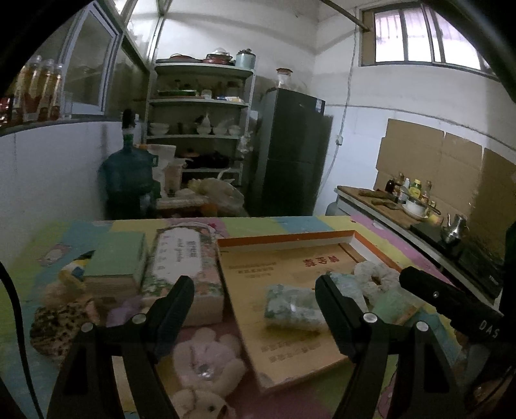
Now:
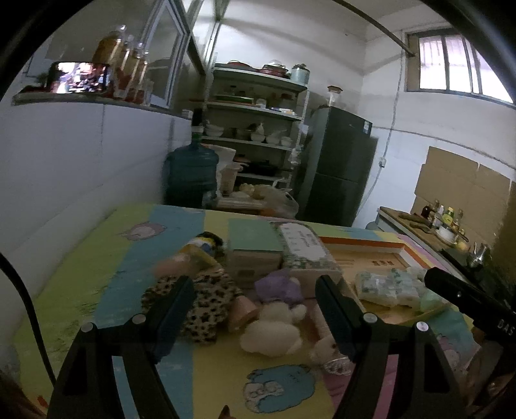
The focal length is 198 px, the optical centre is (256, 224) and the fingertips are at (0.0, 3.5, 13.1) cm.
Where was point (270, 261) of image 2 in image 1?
[125, 286]
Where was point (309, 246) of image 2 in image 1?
[180, 260]
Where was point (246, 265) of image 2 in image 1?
[106, 291]
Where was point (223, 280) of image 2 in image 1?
[77, 311]
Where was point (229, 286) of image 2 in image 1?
[76, 319]
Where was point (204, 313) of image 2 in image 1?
[59, 347]
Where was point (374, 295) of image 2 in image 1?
[285, 321]
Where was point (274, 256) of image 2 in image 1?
[125, 280]
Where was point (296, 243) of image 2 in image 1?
[165, 258]
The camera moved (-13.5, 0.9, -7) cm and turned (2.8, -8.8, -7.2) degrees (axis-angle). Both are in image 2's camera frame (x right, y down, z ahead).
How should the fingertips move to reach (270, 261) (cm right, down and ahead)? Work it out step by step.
Match in image 1: (125, 286)
Lens distortion: too large to triangulate
Estimated depth ≈ 25.0 cm
Right of the camera = (x − centre x) × depth ÷ focal length = (270 − 256) × 25.0 ÷ 198 = 1.8 cm
Down from the camera = (y − centre y) × depth ÷ focal length = (261 − 224) × 25.0 ÷ 198 = 4.7 cm
From the fingertips = (right, down, depth) − fingertips = (1.8, 4.7, 25.0) − (0.0, 3.5, 13.1) = (1.8, 1.2, 11.9) cm
Would closing now pinch that exact spot? no
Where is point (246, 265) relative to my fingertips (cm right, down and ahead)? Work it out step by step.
Match in image 1: (106, 291)
Lens distortion: too large to triangulate
Estimated depth ≈ 24.7 cm
Right of the camera = (x − centre x) × depth ÷ focal length = (246 − 256) × 24.7 ÷ 198 = -1.2 cm
Down from the camera = (y − centre y) × depth ÷ focal length = (265 − 224) × 24.7 ÷ 198 = 5.1 cm
From the fingertips = (right, down, depth) − fingertips = (-1.2, 5.1, 24.7) − (0.0, 3.5, 13.1) = (-1.2, 1.6, 11.6) cm
Would closing now pinch that exact spot? no
